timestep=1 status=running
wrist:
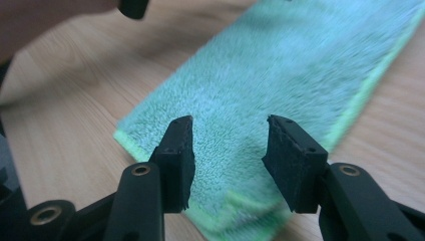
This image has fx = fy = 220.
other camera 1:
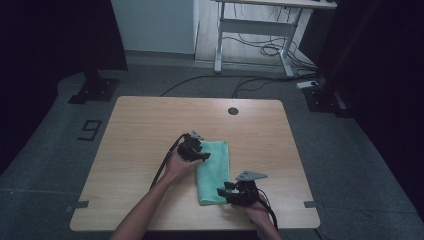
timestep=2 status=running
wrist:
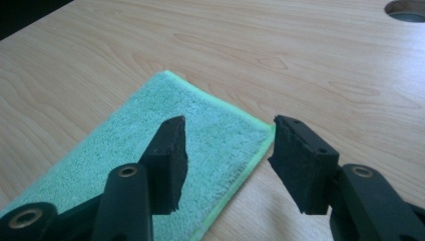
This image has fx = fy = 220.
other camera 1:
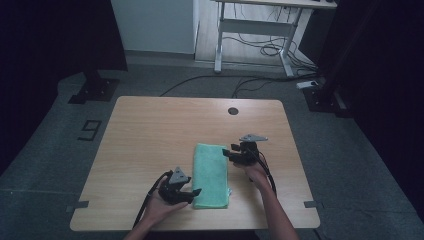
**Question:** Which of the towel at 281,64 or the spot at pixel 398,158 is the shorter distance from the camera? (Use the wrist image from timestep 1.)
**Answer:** the spot at pixel 398,158

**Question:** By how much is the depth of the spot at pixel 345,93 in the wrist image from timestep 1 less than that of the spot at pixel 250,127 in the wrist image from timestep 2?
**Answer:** 1.2 inches

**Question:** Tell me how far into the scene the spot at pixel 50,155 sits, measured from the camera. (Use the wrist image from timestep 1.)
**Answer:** around 7.3 inches

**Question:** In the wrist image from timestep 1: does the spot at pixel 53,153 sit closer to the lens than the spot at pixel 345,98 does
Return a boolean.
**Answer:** false

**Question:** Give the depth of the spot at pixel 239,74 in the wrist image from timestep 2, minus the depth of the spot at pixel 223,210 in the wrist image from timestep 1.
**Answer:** 4.5 inches

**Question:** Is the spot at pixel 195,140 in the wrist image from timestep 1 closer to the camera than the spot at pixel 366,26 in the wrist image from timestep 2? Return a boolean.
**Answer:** true

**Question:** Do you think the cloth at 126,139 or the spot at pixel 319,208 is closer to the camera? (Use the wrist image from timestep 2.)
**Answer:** the spot at pixel 319,208

